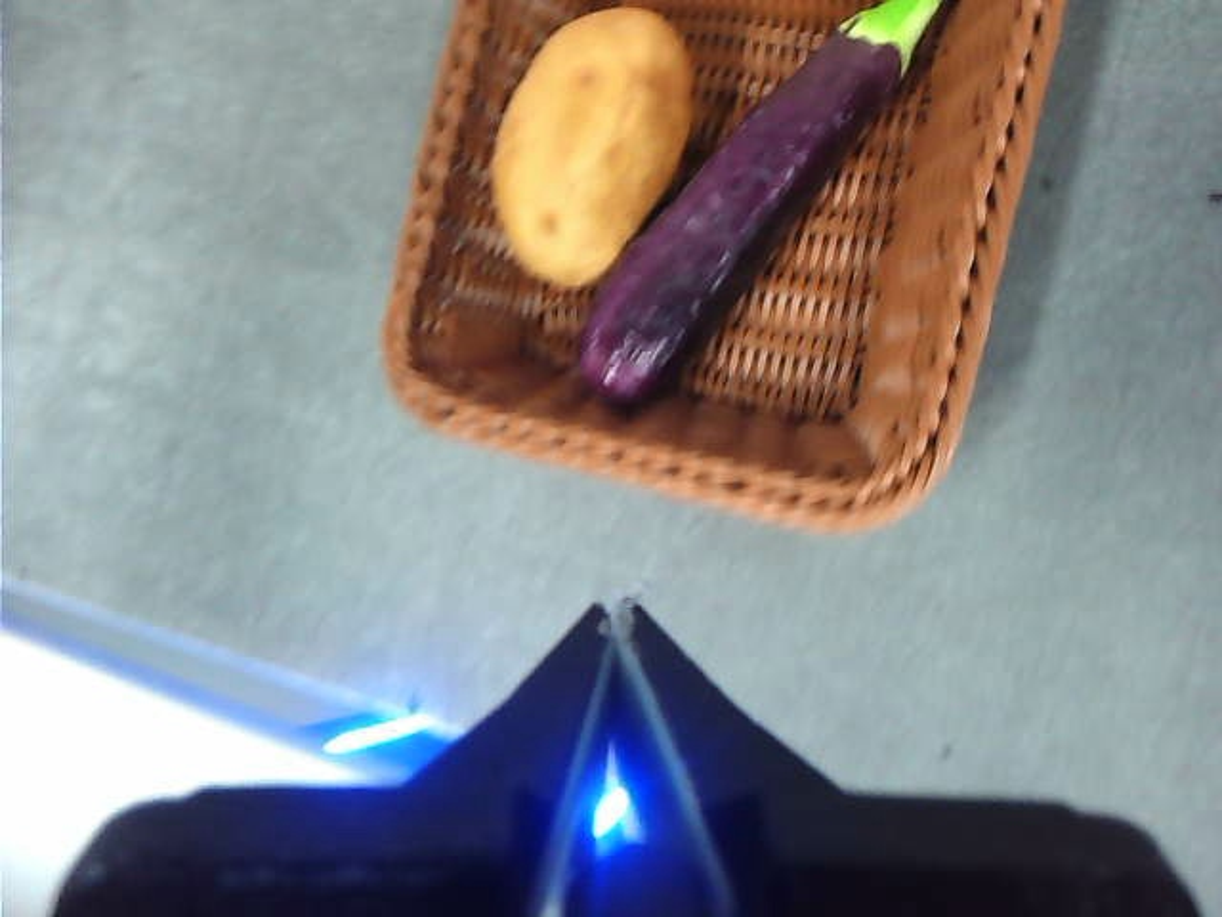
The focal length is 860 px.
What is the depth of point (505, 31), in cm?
30.6
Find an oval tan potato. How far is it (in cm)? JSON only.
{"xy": [592, 144], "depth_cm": 27.7}
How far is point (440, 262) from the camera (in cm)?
30.6
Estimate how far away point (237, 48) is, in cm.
40.0
